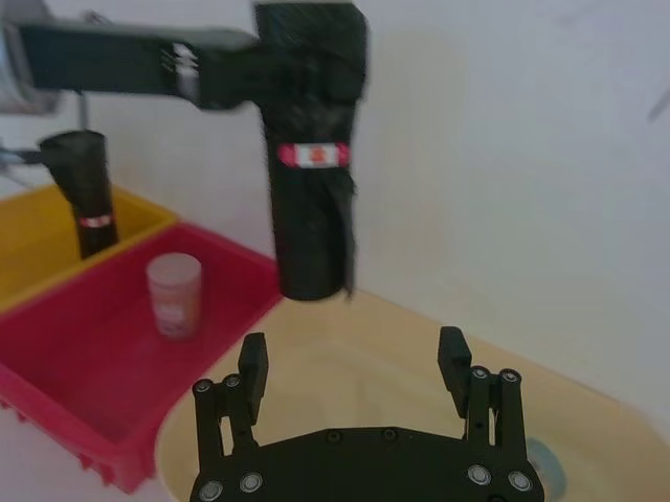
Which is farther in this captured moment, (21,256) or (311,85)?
(21,256)

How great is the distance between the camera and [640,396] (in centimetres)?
34.5

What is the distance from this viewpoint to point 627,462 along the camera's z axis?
351mm

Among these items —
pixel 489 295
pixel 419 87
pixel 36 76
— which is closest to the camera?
pixel 36 76

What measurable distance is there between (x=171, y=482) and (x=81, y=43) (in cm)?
24.3

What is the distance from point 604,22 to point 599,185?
0.105 meters

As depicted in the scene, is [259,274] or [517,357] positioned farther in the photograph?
[259,274]

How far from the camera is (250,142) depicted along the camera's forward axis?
1.357ft

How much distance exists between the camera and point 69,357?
1.273 feet

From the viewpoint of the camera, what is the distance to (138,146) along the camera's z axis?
0.486m

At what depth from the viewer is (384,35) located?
0.309m

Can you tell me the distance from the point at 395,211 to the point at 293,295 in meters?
0.163

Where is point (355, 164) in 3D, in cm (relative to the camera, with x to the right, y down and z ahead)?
(1.7, -7.8, 37.2)

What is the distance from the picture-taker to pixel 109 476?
296mm

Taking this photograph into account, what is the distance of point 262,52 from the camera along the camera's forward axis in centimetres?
17.2

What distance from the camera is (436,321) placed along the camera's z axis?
0.400 meters

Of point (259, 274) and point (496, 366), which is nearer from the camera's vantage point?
point (496, 366)

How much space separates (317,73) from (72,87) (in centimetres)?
10.5

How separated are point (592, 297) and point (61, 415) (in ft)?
1.316

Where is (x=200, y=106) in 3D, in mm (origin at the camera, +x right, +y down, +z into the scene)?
(-56, -60, 168)

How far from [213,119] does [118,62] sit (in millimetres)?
259

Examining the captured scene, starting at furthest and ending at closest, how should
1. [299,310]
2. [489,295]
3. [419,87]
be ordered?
[299,310], [489,295], [419,87]

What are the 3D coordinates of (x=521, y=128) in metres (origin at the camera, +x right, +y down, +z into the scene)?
(0.134, -0.089, 0.296)
